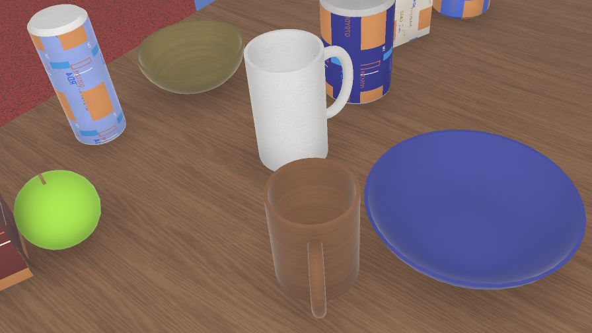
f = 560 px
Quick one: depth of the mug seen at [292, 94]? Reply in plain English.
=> It's about 459 mm away.
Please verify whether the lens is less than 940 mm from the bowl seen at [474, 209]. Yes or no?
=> yes
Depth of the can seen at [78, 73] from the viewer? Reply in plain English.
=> Its depth is about 511 mm.
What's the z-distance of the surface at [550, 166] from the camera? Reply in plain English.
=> Depth: 455 mm.
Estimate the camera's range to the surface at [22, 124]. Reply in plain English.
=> Maybe 608 mm.
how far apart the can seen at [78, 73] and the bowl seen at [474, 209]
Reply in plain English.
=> Close to 374 mm.
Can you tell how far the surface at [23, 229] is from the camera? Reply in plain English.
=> Looks like 442 mm.
